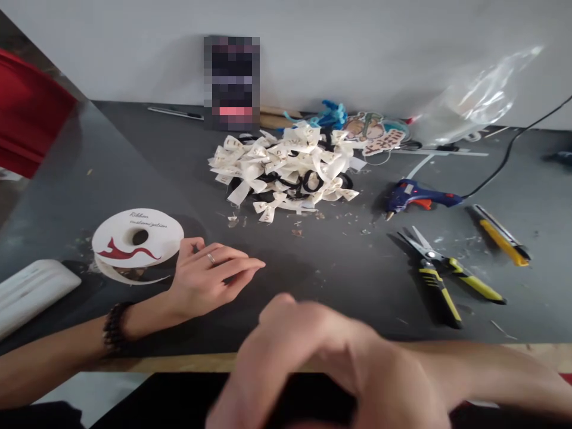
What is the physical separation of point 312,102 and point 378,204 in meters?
0.320

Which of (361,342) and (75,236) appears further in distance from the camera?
(75,236)

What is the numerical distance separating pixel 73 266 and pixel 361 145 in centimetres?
52.8

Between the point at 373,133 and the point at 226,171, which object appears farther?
the point at 373,133

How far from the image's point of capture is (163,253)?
0.806ft

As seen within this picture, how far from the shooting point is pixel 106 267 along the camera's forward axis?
0.235 m

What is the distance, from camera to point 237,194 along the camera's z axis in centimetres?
32.4

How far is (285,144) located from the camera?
0.904 feet

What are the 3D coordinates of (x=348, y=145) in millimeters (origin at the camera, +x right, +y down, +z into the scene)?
(103, -155, 344)

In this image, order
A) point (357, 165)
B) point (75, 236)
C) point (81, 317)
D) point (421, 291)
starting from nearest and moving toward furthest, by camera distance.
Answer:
1. point (81, 317)
2. point (75, 236)
3. point (421, 291)
4. point (357, 165)

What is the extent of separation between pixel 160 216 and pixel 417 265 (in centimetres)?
43.3

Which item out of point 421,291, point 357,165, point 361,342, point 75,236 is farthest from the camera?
point 357,165

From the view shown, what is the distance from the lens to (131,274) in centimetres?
25.1

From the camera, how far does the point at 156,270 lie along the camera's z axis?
258 mm

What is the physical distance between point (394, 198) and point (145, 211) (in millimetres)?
421

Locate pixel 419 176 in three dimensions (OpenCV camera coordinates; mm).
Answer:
(272, -103, 437)

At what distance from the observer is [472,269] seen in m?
0.362

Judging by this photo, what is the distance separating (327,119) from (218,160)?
258mm

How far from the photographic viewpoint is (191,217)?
0.302 meters

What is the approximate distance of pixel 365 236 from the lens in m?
0.350

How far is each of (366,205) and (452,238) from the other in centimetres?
17.4

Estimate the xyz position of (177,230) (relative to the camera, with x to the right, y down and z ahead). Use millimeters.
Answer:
(-167, 32, 268)
